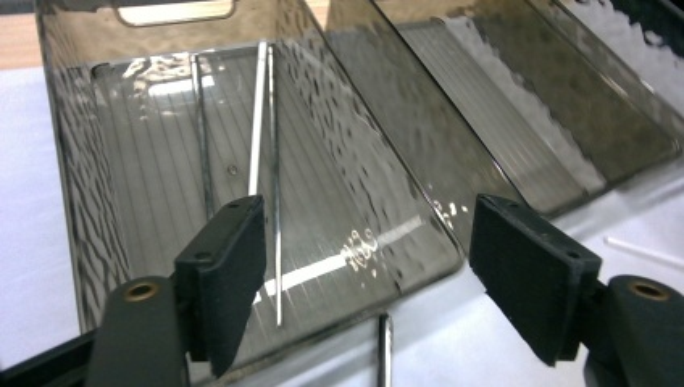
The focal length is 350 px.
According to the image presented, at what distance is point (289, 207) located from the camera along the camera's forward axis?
0.24m

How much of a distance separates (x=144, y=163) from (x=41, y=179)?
0.198 feet

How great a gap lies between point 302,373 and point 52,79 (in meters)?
0.20

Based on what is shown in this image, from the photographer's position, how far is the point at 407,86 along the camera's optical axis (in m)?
0.25

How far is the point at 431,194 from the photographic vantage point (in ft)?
0.86

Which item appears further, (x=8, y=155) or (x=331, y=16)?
(x=331, y=16)

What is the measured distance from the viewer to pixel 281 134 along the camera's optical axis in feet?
0.89

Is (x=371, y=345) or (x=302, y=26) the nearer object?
(x=371, y=345)

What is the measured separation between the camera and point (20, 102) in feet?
0.81

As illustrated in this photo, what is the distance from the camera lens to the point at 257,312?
20.4cm

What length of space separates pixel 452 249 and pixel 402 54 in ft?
0.48

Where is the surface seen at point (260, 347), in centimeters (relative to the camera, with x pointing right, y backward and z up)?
(-4.6, -19.7, -8.7)

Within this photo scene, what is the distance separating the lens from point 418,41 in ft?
1.22

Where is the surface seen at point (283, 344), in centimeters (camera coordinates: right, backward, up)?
(-3.3, -19.9, -8.6)

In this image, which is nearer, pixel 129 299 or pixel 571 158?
pixel 129 299

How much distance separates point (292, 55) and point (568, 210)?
0.23 meters

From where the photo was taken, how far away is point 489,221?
0.297 feet

